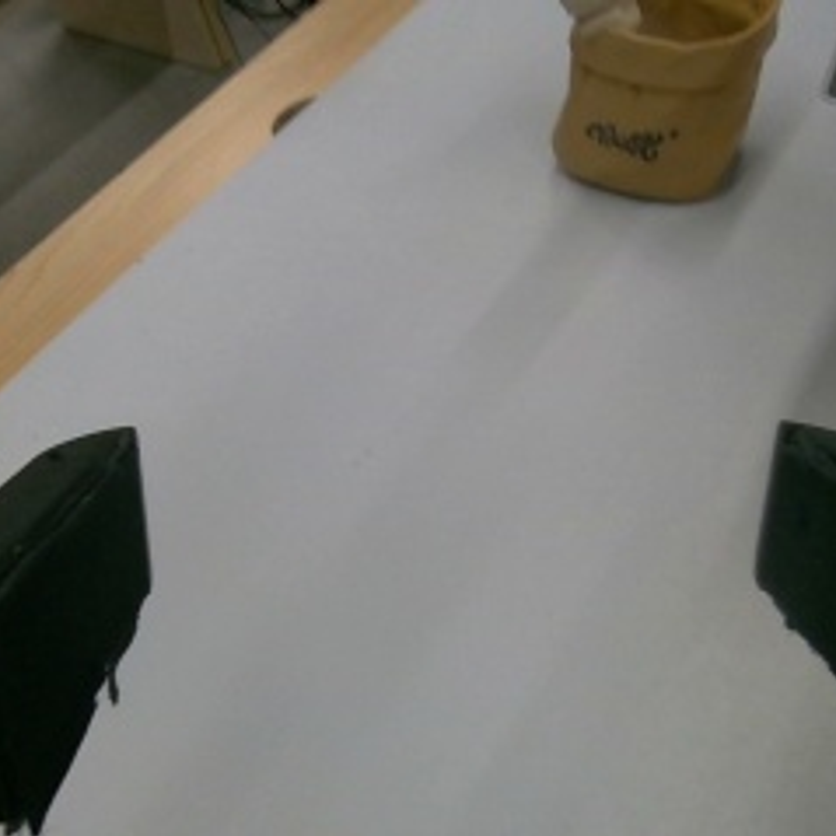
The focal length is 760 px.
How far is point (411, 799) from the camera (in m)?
0.228
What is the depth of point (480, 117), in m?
0.397
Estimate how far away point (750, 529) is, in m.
0.252
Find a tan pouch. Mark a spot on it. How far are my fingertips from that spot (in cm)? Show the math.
Where the fingertips would meet: pixel (436, 470), depth: about 11.4 cm
Tan pouch: pixel (666, 54), depth: about 28.1 cm
Ahead = object depth - fingertip depth = 28.1 - 11.4 = 16.7 cm
Right of the fingertips: about 10.0 cm
Down from the fingertips: about -14.4 cm
Distance = sqrt(ahead^2 + right^2 + down^2) = sqrt(16.7^2 + 10.0^2 + (-14.4)^2) = 24.2 cm
